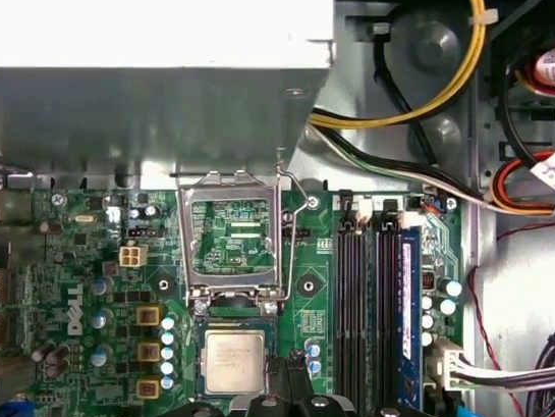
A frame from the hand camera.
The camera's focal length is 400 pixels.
### Quick one: depth of the big grey metal box at pixel x=132, y=118, in centimetres? Roughly is fine. Tell me briefly.
Looks like 10 centimetres.

### How far away does the cpu at pixel x=234, y=359 sit from the point where this was shot, in centimetres? Roughly is fine. Tell me briefly.
20 centimetres, roughly.

### Can you tell how far the green board at pixel x=81, y=272 is from the camera, in centimetres? Roughly is fine. Answer in a sentence.
The green board at pixel x=81, y=272 sits about 20 centimetres away.

### Range to the surface at x=254, y=247, in centimetres? Roughly is fine. Tell me briefly.
21 centimetres.

### Give me the range from the camera to the surface at x=313, y=94. Give it in centimetres. Roughly is fine. Answer in a sentence.
The camera is 9 centimetres from the surface at x=313, y=94.

### How far from the camera would you say the surface at x=176, y=54 is, in centimetres? Roughly is fine. Answer in a sentence.
I'd estimate 7 centimetres.

### Relative to the camera, is the surface at x=509, y=120 farther off than the surface at x=480, y=253?
no

